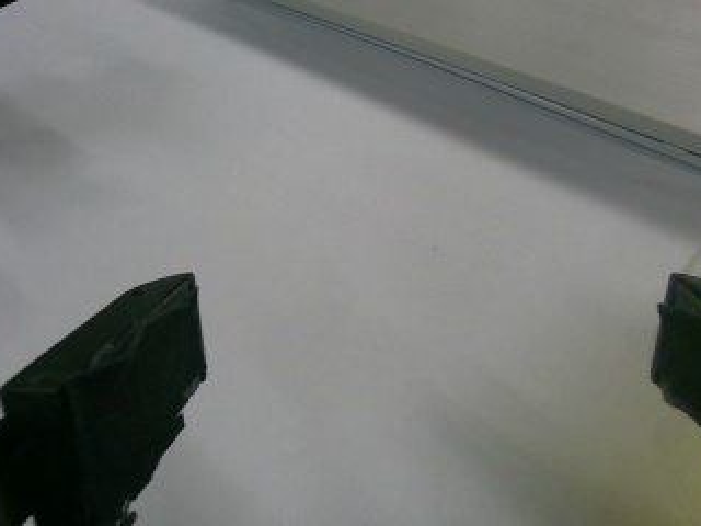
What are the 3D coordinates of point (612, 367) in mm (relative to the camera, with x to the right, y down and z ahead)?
(88, 35, 154)

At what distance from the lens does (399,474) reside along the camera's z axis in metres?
0.149

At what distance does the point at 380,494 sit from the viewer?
14.7cm

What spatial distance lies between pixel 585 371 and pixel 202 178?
0.196 m

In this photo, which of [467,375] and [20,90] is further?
[20,90]

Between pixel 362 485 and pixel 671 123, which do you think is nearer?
pixel 362 485

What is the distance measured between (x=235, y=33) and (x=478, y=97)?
0.177 m

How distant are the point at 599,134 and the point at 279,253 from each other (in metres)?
0.157

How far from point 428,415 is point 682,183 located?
0.480ft

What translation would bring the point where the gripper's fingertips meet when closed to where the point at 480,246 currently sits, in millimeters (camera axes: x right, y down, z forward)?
(37, -13, 80)

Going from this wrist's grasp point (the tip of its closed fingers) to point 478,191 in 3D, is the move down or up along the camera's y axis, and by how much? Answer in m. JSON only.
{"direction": "up", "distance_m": 0.038}

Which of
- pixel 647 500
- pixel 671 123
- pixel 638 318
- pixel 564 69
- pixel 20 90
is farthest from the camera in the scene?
pixel 20 90

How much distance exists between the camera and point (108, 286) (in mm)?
216

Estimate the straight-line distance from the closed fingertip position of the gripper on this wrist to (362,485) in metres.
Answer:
0.075

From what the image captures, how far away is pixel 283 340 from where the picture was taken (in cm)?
18.5

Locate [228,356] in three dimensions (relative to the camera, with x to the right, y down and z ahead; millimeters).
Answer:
(-46, 35, 185)

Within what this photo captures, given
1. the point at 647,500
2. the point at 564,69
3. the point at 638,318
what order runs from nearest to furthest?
1. the point at 647,500
2. the point at 638,318
3. the point at 564,69

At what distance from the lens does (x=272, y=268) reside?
0.205 meters

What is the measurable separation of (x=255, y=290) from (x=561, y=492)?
0.133 meters

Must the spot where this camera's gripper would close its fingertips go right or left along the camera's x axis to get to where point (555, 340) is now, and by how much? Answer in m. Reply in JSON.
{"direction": "right", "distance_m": 0.055}

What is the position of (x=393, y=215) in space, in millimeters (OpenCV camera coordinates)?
(19, -21, 209)

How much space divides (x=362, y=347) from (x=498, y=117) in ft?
0.453

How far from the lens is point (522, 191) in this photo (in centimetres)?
20.4

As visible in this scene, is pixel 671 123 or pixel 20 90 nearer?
pixel 671 123

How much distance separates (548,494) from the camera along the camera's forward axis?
13.7 cm

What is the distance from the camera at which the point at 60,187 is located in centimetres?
26.2

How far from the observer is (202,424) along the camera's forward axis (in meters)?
0.172
